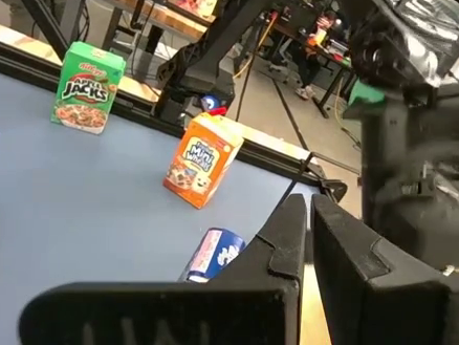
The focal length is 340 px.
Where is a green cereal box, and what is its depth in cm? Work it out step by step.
Position in the image: (91, 72)
Edge pixels: (73, 127), (99, 49)
Apparent size = √((99 - 73)² + (127 - 49)²) = 82 px
Physical size ≈ 12.9 cm
Depth = focal length · physical size / apparent size = 340 · 12.9 / 82 = 53.5 cm
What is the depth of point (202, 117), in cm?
50.2
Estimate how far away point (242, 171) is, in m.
0.684
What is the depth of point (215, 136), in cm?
49.3
